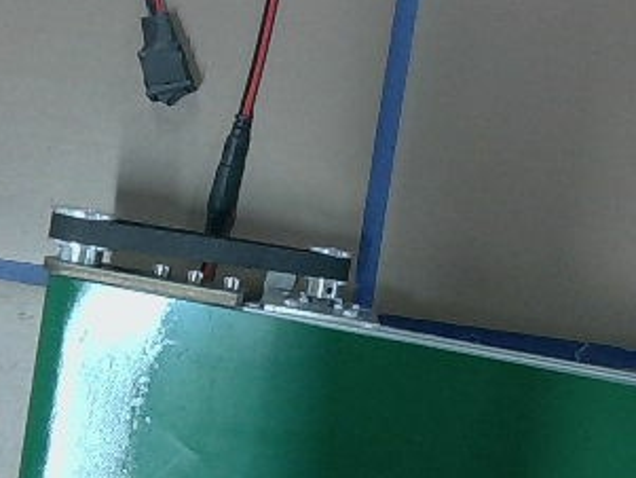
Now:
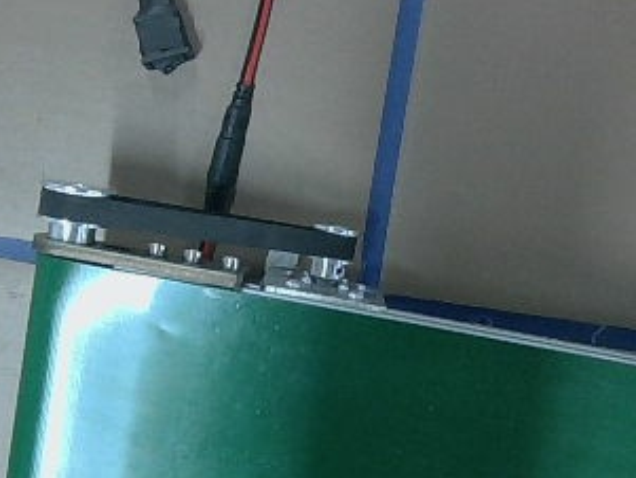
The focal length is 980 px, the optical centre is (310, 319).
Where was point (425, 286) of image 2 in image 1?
[417, 306]
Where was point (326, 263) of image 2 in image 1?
[322, 283]
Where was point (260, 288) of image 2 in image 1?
[260, 307]
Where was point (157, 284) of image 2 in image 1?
[162, 303]
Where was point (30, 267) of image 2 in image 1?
[40, 289]
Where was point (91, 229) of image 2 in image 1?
[99, 251]
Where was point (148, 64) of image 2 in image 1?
[152, 96]
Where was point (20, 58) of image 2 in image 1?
[30, 90]
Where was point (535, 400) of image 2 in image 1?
[523, 413]
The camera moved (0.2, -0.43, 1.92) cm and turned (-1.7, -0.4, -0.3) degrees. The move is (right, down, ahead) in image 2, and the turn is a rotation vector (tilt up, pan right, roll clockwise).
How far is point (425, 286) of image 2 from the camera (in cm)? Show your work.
Match in image 1: (417, 306)
Lens distortion: small
Corrected for the turn = (417, 306) rotated by (1.7, 0.4, 0.3) degrees = (424, 277)
Shift in y = 277 - 286 = -9 px, too small to triangulate
Depth by eye ≈ 44.2 cm
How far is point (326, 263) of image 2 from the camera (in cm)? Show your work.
Match in image 1: (322, 283)
Lens distortion: small
Corrected for the turn = (322, 283) rotated by (1.7, 0.4, 0.3) degrees = (329, 254)
Shift in y = 254 - 263 = -9 px, too small to triangulate
Depth by eye ≈ 39.9 cm
